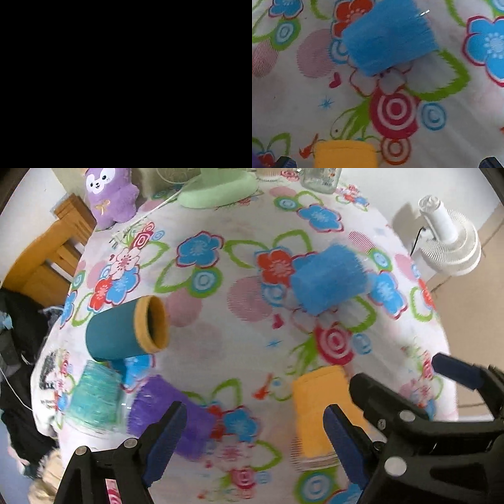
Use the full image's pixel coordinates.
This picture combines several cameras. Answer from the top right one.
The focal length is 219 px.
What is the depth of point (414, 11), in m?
0.163
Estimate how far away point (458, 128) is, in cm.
19.8
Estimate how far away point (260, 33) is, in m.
0.276
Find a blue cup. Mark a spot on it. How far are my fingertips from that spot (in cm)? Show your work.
Where the fingertips would meet: at (388, 156), depth ≈ 12.9 cm
Blue cup: at (388, 35), depth ≈ 17.3 cm
Forward = object depth − fingertip depth = 17.3 − 12.9 = 4.4 cm
Right of the fingertips ≈ 0.0 cm
Down from the fingertips ≈ -8.7 cm
Straight-line distance = √(forward² + right² + down²) = √(4.4² + 0.0² + (-8.7)²) = 9.7 cm
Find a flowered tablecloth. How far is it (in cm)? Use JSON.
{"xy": [459, 138], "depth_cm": 19.6}
